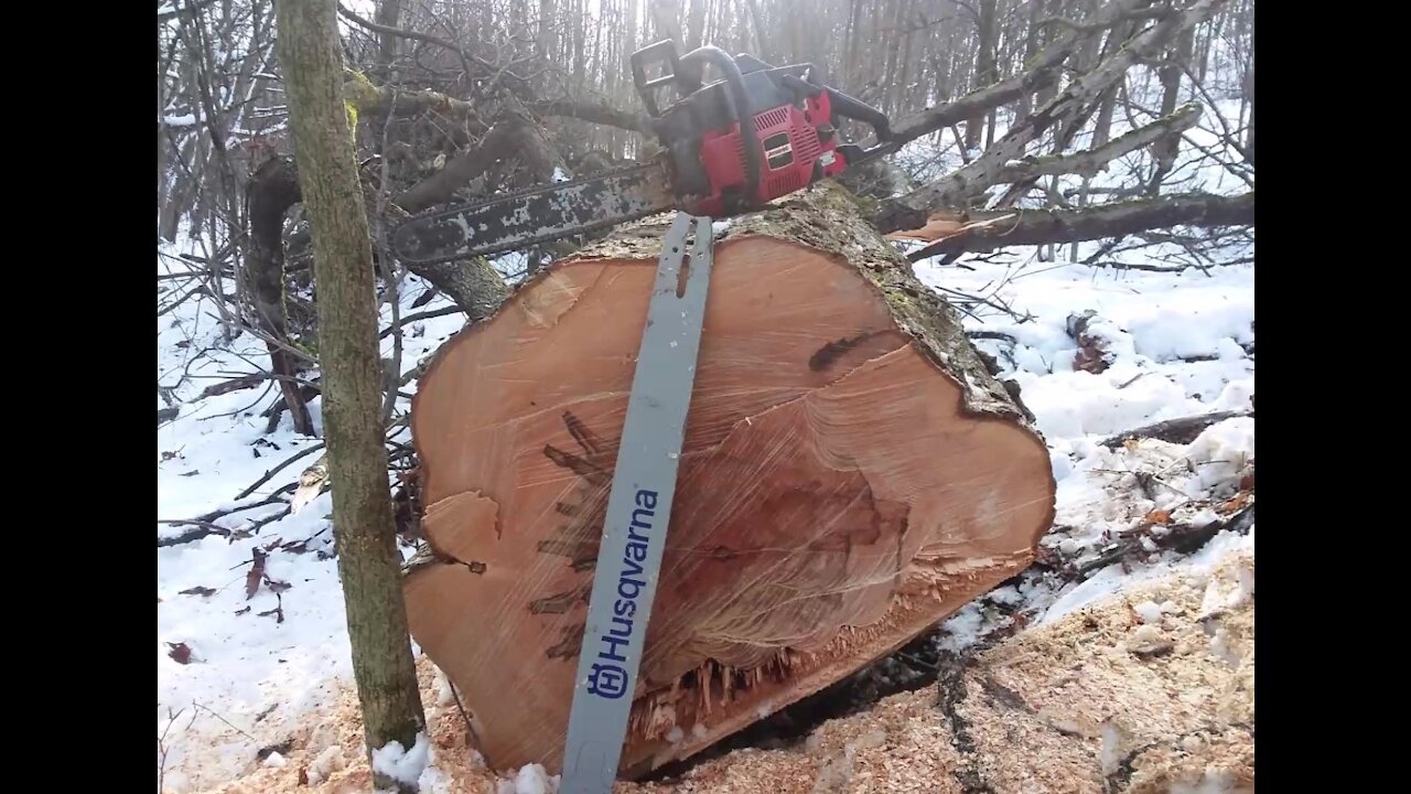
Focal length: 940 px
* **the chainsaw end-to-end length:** 0.86 m
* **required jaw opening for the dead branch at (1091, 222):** 0.08 m
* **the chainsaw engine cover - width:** 0.25 m
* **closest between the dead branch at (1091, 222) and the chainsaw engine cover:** the chainsaw engine cover
